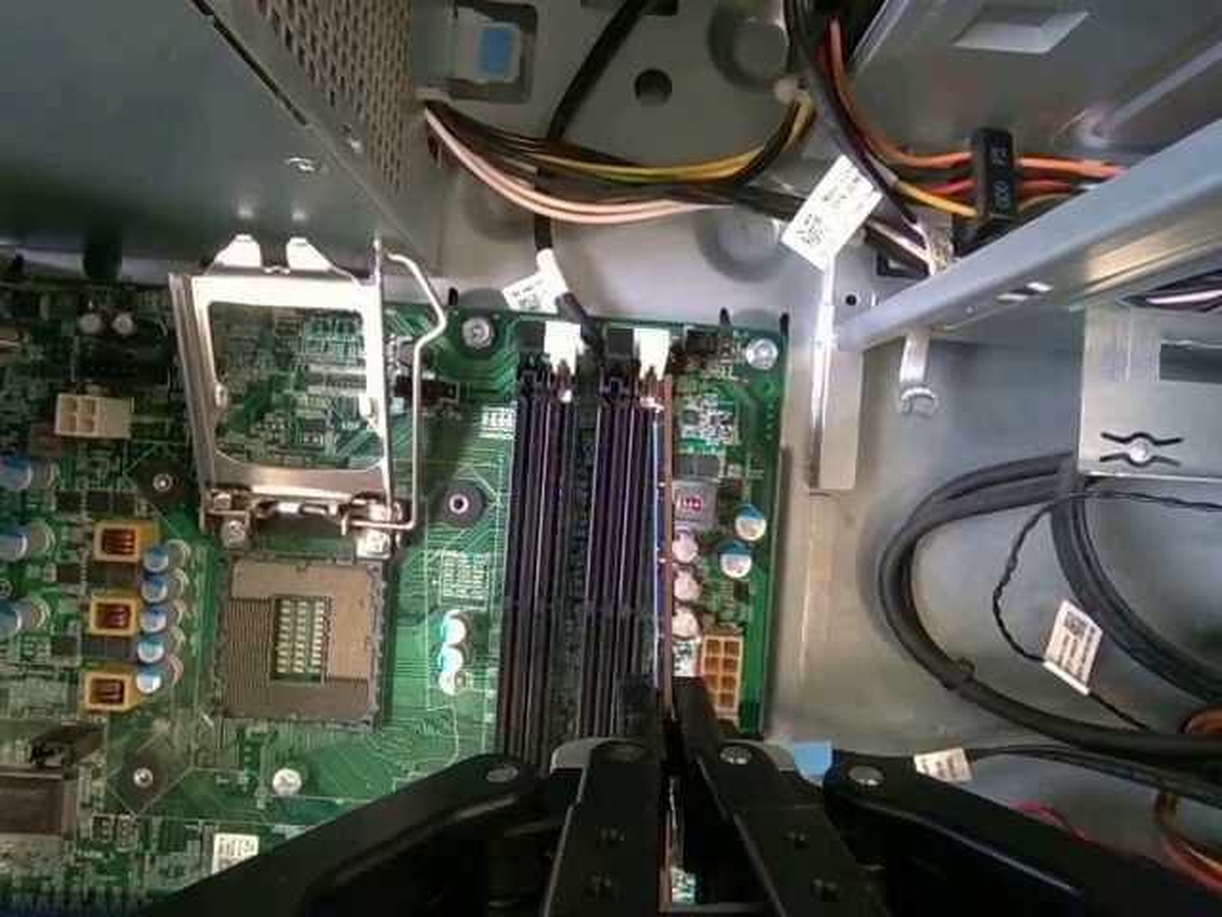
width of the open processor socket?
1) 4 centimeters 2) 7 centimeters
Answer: 1
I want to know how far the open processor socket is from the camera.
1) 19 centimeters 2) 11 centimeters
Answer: 1
